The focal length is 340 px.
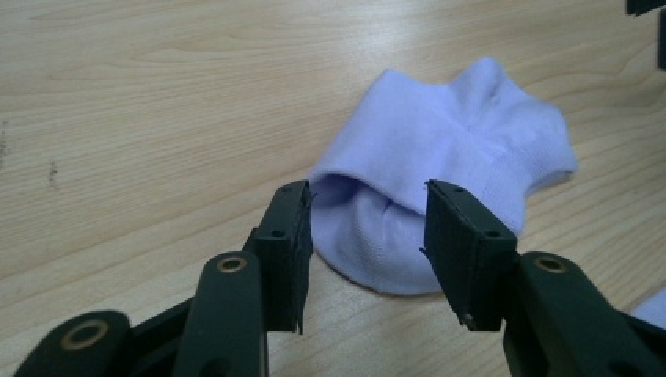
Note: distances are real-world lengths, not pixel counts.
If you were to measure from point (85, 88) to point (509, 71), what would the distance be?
224 millimetres

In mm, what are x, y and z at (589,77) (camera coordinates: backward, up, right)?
(-189, 62, 144)

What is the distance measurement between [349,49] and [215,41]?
0.08 m

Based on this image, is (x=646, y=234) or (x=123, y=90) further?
(x=123, y=90)

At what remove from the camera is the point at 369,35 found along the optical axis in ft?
0.66

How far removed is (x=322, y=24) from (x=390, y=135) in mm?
108

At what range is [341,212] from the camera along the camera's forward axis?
12.9 cm

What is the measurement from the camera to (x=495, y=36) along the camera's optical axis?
0.21m

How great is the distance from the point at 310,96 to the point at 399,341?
120mm

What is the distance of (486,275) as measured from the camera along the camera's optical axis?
69 millimetres

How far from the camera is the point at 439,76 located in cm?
18.5

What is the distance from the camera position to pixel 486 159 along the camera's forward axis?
14.2cm

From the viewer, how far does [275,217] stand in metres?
0.08

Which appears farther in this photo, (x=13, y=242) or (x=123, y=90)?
(x=123, y=90)

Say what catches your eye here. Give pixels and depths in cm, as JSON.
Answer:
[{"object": "sock", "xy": [439, 168], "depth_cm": 13.7}]

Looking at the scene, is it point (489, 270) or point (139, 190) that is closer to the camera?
point (489, 270)

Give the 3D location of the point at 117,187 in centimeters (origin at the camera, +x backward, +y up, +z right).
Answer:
(-14.2, 0.0, -9.1)

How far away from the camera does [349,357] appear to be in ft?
0.37
